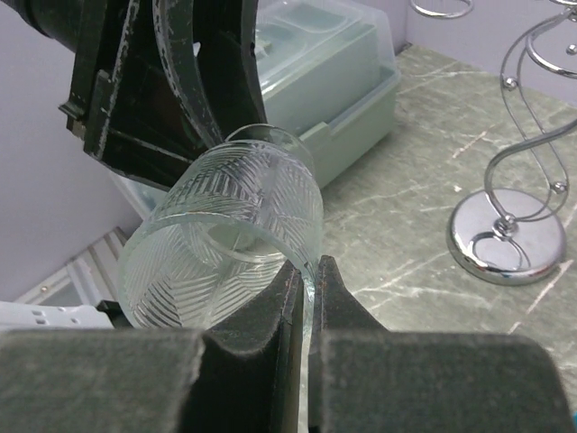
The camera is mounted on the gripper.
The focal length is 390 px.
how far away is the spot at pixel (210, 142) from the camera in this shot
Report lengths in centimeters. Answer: The distance between the lens and the spot at pixel (210, 142) is 19.1 centimeters.
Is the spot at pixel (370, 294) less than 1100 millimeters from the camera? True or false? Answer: True
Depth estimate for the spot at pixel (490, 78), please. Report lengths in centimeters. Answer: The spot at pixel (490, 78) appears at a camera distance of 70.1 centimeters.
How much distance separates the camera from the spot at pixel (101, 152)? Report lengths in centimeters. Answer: From the viewpoint of this photo, the spot at pixel (101, 152) is 19.7 centimeters away.
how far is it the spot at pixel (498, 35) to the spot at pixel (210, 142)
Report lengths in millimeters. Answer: The Euclidean distance from the spot at pixel (498, 35) to the spot at pixel (210, 142) measures 689 millimeters.
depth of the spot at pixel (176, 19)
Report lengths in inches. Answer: Relative to the camera, the spot at pixel (176, 19) sits at a depth of 6.2 inches.
